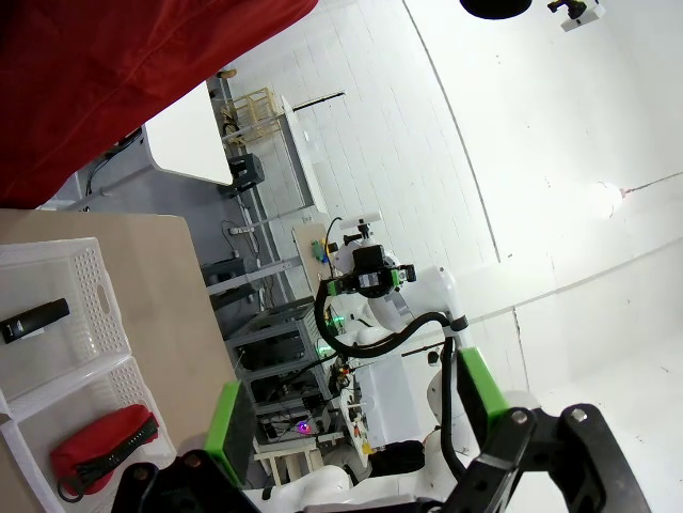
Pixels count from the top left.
- the point at 285,325 vs the point at 378,397 farther: the point at 285,325
- farther from viewpoint the point at 501,323 vs the point at 403,428: the point at 501,323
- farther item, the point at 249,121 vs the point at 149,199: the point at 249,121
- the point at 483,128 z distance from camera: 3.8 metres
- real distance the point at 378,397 to the point at 285,325: 0.8 metres
- Distance (the point at 501,323, the point at 483,128): 2.2 metres
